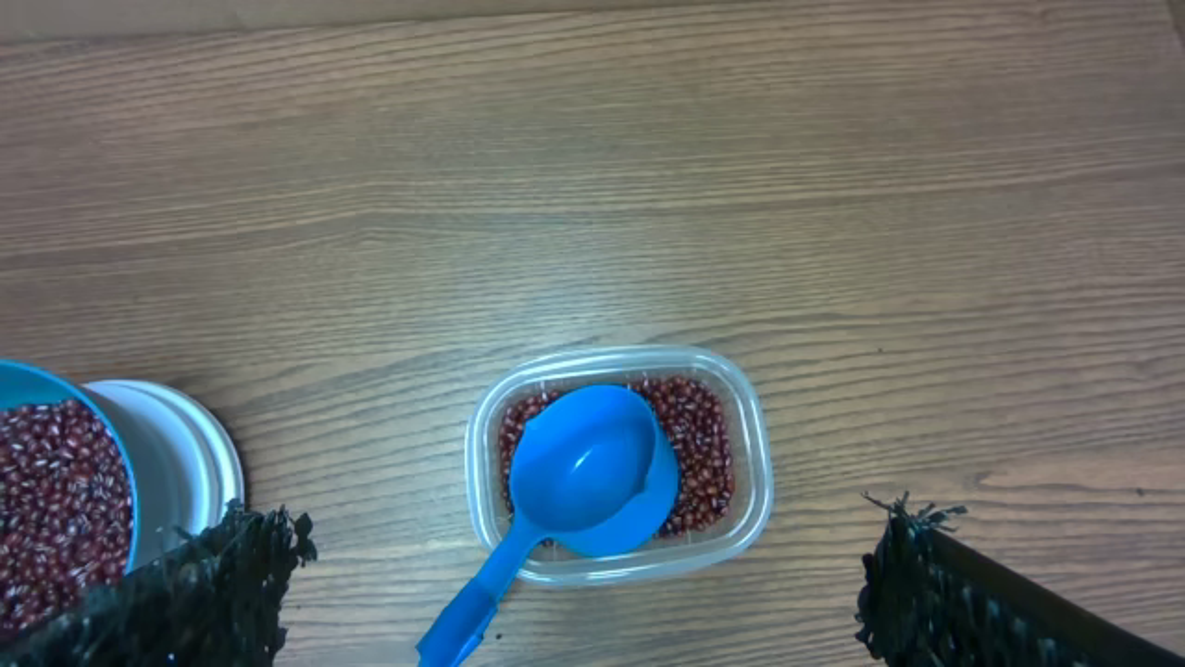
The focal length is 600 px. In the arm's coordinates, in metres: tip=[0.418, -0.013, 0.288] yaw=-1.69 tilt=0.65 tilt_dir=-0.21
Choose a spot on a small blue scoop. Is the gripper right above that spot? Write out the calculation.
Small blue scoop: at (595, 469)
Where the gripper would land: (559, 491)
Error right in the image ≈ 0.017 m
Error up in the image ≈ 0.010 m
Image right, in the arm's axes = (cos(yaw), sin(yaw)) = (cos(-1.69), sin(-1.69)) = (-0.119, -0.993)
Image up, in the arm's axes = (-sin(yaw), cos(yaw)) = (0.993, -0.119)
Move = error right · image right + error up · image up = 0.017 · (-0.119, -0.993) + 0.010 · (0.993, -0.119) = (0.008, -0.018) m
Target = tip + move = (0.418, -0.013) + (0.008, -0.018) = (0.426, -0.031) m
Distance to move = √(0.008² + (-0.018)²) = 0.01970 m
Lined up (within 0.02 m)? 0.01970 < 0.02, so yes
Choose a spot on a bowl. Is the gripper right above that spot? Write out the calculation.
Bowl: at (669, 556)
Where the gripper would land: (559, 491)
Error right in the image ≈ 0.057 m
Error up in the image ≈ -0.033 m
Image right, in the arm's axes = (cos(yaw), sin(yaw)) = (cos(-1.69), sin(-1.69)) = (-0.119, -0.993)
Image up, in the arm's axes = (-sin(yaw), cos(yaw)) = (0.993, -0.119)
Move = error right · image right + error up · image up = 0.057 · (-0.119, -0.993) + (-0.033) · (0.993, -0.119) = (-0.040, -0.053) m
Target = tip + move = (0.418, -0.013) + (-0.040, -0.053) = (0.378, -0.066) m
Distance to move = √((-0.040)² + (-0.053)²) = 0.066 m
Lined up (within 0.02 m)? 0.066 ≥ 0.02, so no
